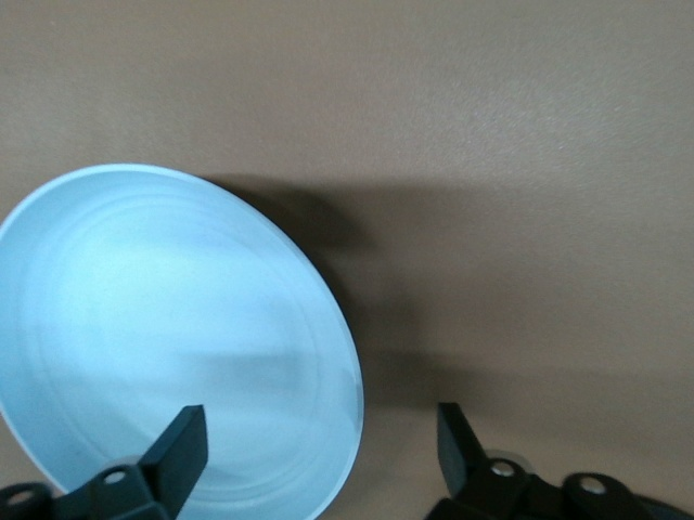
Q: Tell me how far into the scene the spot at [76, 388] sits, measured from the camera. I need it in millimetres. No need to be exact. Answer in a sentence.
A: The camera is separated from the spot at [76, 388] by 233 millimeters.
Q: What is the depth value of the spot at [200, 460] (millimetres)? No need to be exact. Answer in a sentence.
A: The depth of the spot at [200, 460] is 144 millimeters.
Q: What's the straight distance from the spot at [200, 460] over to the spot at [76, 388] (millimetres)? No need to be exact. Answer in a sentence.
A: Measured point to point, the spot at [200, 460] and the spot at [76, 388] are 135 millimeters apart.
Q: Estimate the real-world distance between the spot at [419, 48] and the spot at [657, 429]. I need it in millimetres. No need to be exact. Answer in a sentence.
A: The straight-line distance between the spot at [419, 48] and the spot at [657, 429] is 192 millimeters.
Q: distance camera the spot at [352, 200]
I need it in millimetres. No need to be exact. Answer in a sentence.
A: The spot at [352, 200] is at a depth of 189 millimeters.
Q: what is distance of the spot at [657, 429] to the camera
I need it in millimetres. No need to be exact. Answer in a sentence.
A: The spot at [657, 429] sits 181 millimeters from the camera.
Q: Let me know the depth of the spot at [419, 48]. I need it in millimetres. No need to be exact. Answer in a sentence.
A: The camera's distance to the spot at [419, 48] comes out to 170 millimeters.
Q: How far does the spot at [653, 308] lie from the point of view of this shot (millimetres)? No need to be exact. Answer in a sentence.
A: The spot at [653, 308] is at a depth of 172 millimeters.
